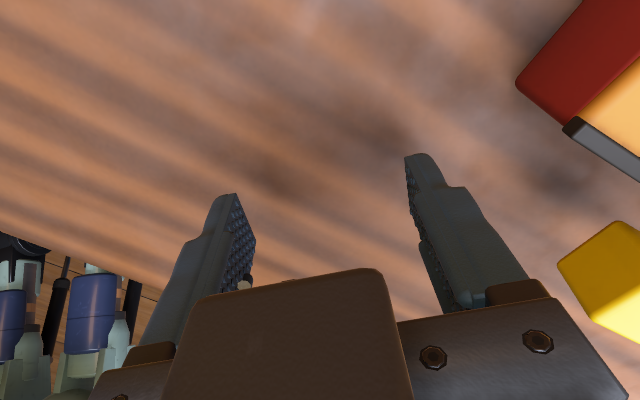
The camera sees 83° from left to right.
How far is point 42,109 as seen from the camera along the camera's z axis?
0.17 m

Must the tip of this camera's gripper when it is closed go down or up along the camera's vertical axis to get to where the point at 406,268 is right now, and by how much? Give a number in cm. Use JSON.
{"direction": "down", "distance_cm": 4.1}

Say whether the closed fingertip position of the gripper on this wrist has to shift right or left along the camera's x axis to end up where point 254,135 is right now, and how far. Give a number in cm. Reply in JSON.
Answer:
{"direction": "left", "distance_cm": 3.4}

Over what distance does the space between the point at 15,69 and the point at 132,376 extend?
16.2 cm

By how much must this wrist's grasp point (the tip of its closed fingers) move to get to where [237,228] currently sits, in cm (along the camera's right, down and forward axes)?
(-3.6, 1.1, -1.1)

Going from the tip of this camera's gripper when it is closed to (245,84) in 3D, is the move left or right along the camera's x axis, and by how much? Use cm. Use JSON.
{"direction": "left", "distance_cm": 3.5}

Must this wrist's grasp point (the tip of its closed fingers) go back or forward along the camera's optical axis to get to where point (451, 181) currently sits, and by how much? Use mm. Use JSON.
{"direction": "forward", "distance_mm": 26}

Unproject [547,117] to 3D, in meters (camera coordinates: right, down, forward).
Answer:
(0.103, -0.037, 0.163)

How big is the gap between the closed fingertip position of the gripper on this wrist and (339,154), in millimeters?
32

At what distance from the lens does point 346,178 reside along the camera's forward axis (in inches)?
7.34

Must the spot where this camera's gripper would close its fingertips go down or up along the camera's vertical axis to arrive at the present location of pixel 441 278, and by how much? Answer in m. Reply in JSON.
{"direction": "down", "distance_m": 0.024}

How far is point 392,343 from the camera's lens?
0.04 meters

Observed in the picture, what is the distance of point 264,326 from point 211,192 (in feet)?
0.51

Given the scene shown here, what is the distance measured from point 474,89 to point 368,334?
0.470 feet

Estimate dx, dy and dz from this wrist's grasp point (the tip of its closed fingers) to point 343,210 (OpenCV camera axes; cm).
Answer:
(1.1, 0.5, 4.0)

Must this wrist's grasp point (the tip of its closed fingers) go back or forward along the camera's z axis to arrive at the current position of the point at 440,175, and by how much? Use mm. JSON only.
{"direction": "back", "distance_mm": 29}

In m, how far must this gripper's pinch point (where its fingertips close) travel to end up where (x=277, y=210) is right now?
0.05

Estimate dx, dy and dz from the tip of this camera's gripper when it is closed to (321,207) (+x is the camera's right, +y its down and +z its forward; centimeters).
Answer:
(-0.1, 0.3, 4.0)

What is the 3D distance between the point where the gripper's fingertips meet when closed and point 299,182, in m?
0.04

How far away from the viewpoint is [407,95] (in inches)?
6.32
